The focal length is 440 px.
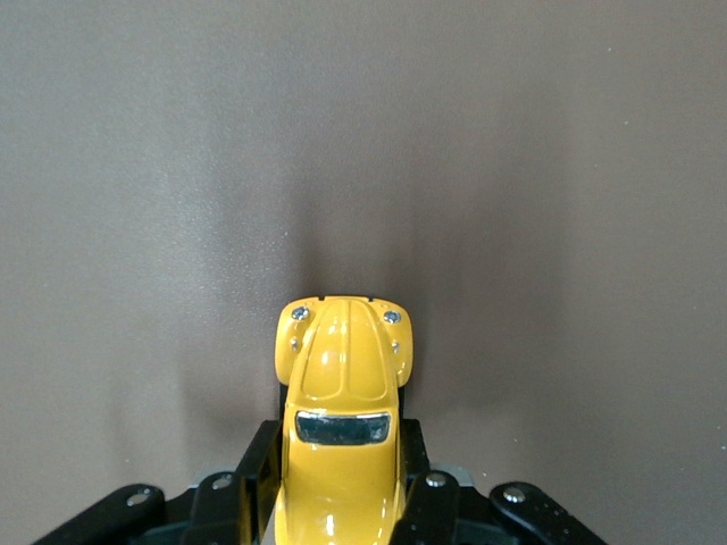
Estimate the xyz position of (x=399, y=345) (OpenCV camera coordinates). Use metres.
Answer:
(0.011, 0.023, 0.145)

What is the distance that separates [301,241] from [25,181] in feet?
0.313

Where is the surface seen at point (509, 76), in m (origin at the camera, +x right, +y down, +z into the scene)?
(0.052, -0.074, 0.161)

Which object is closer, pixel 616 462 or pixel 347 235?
pixel 347 235

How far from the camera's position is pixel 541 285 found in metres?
0.170

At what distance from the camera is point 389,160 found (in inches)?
6.28

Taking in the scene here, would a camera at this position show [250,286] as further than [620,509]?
No

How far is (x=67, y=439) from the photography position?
15.9 centimetres

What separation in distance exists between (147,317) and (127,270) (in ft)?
0.058

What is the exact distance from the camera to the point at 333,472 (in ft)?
0.430

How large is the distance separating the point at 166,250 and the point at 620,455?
197 mm

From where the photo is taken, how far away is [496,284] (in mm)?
168

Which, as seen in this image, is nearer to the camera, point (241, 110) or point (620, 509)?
point (241, 110)

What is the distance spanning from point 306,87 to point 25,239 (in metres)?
0.110

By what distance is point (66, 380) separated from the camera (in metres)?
0.157

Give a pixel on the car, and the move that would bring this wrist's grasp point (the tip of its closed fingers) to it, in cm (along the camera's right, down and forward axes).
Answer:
[340,425], offset (0.2, -1.8, -3.3)

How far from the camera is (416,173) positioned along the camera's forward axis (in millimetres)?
161

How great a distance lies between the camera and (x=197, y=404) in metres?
0.162
